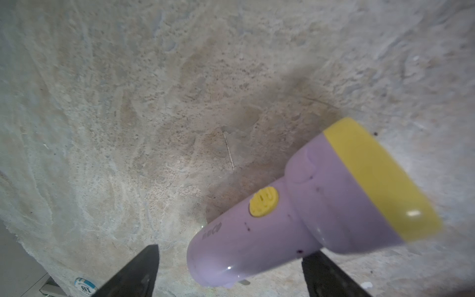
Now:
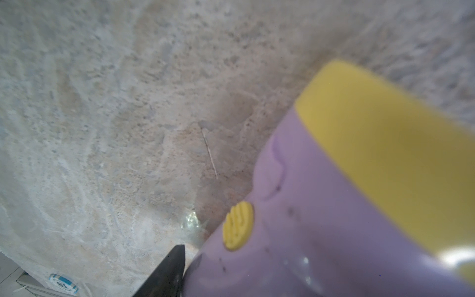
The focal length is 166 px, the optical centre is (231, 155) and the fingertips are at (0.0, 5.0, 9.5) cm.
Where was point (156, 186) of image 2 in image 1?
[186, 180]
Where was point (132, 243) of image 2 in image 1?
[159, 235]
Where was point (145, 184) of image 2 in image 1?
[177, 179]
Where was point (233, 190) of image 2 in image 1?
[246, 179]
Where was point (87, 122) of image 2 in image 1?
[138, 132]
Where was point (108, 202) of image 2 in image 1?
[144, 197]
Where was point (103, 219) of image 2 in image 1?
[137, 214]
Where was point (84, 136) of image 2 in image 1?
[134, 142]
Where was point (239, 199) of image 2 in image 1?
[251, 186]
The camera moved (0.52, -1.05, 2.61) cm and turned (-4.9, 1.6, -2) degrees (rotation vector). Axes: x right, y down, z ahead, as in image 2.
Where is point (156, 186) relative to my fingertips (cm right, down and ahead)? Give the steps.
Same point in image 1: (186, 180)
Lens distortion: small
Corrected for the turn = (186, 180) rotated by (4.9, -1.6, 2) degrees = (181, 164)
Parallax in x = 181 - 156 = 25 px
Pixels from centre = 181 - 231 = -50 px
Depth = (focal length * move right - pixels from centre * move ahead) / parallax = (166 * 0.52 - (-50) * 2.61) / 25 = (86.32 - (-130.5)) / 25 = 216.82 / 25 = 8.7 cm
Right of the camera = (x - centre x) * depth / focal length = (156 - 231) * 8.7 / 166 = -3.9 cm
Down from the camera = (y - centre y) * depth / focal length = (186 - 155) * 8.7 / 166 = 1.6 cm
Offset = (right, down, depth) - fingertips = (-3.9, 1.6, 8.7) - (0.0, 5.0, 9.5) = (-3.9, -3.4, -0.8) cm
Would closing now pinch that exact spot? no
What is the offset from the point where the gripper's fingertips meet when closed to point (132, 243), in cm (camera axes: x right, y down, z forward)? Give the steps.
Same point in image 1: (159, 235)
Lens distortion: small
Corrected for the turn = (159, 235) rotated by (4.9, -1.6, 2) degrees = (154, 216)
Parallax in y = 216 - 243 = -27 px
Pixels from centre = 216 - 155 = 61 px
Depth = (focal length * move down - pixels from centre * move ahead) / parallax = (166 * (-1.05) - 61 * 2.61) / (-27) = (-174.3 - 159.21) / (-27) = -333.51 / (-27) = 12.4 cm
Right of the camera ≈ -7.4 cm
Down from the camera ≈ 6.0 cm
Offset = (right, down, depth) - fingertips = (-7.4, 6.0, 12.4) - (0.0, 5.0, 9.5) = (-7.4, 1.0, 2.9) cm
Would closing now pinch that exact spot? no
